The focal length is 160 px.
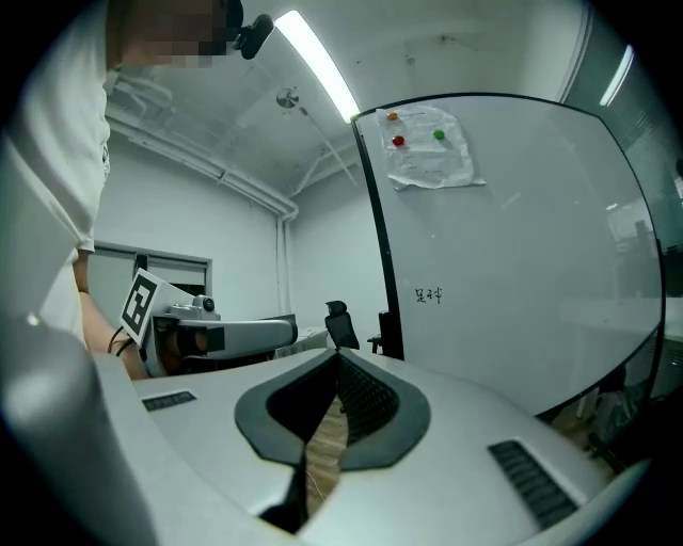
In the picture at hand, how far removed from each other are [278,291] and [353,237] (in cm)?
150.7

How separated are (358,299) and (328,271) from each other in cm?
64.5

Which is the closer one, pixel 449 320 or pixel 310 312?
pixel 449 320

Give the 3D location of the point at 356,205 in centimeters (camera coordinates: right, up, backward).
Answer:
(25.0, 104.6, -247.0)

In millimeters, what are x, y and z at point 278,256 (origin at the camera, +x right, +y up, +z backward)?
(-1090, 241, -2662)

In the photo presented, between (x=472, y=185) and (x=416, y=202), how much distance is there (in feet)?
0.43

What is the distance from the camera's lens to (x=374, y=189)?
0.34m

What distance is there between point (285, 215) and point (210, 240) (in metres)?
1.39

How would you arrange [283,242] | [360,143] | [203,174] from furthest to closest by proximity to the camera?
[283,242], [203,174], [360,143]

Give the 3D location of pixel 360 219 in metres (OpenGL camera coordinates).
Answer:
(0.291, 0.795, -2.419)

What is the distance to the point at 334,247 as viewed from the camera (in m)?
2.54

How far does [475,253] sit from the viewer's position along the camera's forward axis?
25.3 cm

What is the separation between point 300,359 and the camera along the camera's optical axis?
0.09 meters

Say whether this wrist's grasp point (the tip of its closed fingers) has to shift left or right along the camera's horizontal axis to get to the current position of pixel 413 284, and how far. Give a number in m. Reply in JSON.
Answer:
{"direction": "right", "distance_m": 0.145}

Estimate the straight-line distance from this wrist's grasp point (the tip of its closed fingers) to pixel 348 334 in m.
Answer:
1.82

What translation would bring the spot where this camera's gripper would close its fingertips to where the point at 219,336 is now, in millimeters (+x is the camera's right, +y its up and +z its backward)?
(-93, -1, -2)

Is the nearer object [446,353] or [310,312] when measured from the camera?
[446,353]

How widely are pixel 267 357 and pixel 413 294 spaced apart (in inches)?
10.31

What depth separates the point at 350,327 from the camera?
1.88 metres

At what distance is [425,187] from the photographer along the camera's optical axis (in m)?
0.30

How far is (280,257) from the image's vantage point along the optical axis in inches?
105.64

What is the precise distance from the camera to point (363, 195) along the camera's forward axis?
8.024 ft

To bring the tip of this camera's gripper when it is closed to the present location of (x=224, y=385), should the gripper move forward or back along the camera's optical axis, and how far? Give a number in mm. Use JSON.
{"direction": "back", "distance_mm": 59}

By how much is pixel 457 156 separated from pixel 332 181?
2.82 m

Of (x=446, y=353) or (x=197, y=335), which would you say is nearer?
(x=197, y=335)

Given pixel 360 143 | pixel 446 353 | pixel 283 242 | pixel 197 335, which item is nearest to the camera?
pixel 197 335

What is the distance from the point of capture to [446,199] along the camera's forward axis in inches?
10.99
